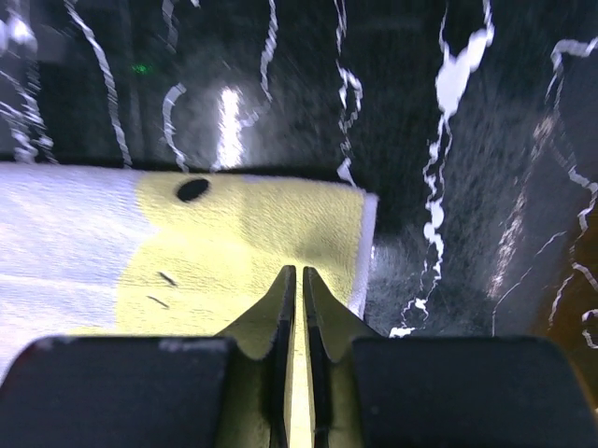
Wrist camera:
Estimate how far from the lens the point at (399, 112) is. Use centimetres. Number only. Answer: 13.7
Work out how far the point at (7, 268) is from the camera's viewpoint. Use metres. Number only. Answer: 0.202
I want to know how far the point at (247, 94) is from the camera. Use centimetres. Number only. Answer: 14.4
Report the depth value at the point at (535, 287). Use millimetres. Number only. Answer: 156
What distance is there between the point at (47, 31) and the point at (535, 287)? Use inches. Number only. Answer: 9.1
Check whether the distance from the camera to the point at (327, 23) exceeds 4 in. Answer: yes
